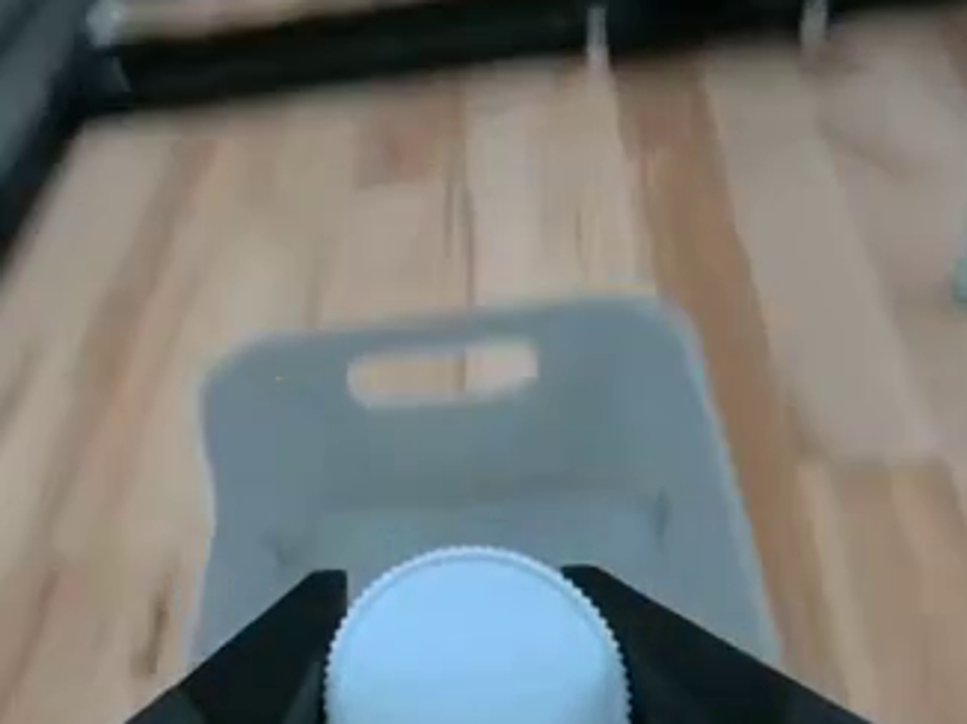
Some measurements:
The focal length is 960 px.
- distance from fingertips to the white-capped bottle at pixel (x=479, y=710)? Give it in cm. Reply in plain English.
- The white-capped bottle at pixel (x=479, y=710) lies roughly 2.8 centimetres from the fingertips.
